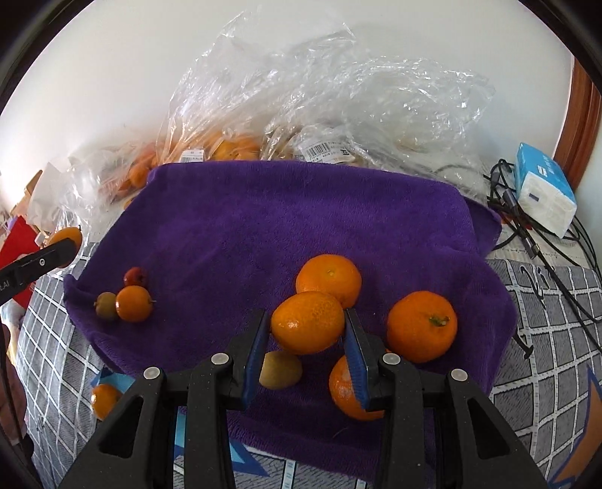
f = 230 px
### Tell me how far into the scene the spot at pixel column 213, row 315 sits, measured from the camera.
154 mm

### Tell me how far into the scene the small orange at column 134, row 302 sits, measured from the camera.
139 mm

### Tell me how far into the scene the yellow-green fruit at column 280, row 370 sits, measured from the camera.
110 mm

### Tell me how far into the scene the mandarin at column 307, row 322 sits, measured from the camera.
100 mm

